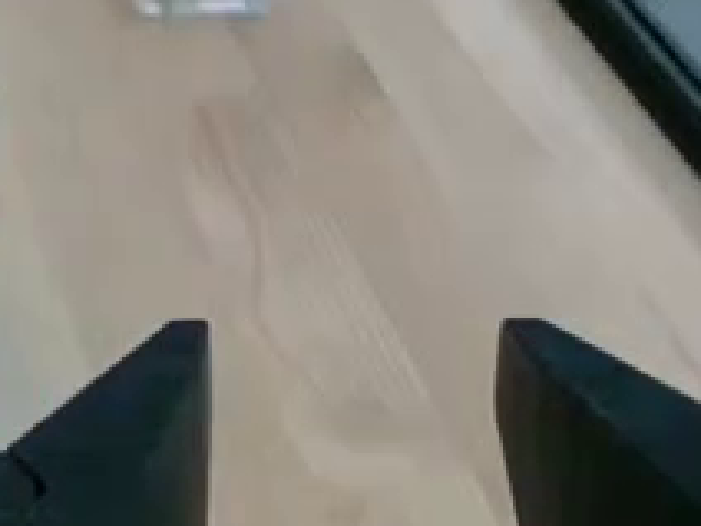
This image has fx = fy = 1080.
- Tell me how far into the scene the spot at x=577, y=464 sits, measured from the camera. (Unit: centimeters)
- approximately 8.9cm
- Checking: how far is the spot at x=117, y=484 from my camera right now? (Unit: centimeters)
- approximately 7.0cm
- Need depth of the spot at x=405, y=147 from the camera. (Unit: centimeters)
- approximately 38.0cm
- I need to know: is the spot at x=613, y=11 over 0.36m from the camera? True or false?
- true
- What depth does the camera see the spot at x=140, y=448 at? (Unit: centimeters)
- approximately 7.5cm
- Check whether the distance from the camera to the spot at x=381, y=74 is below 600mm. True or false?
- true
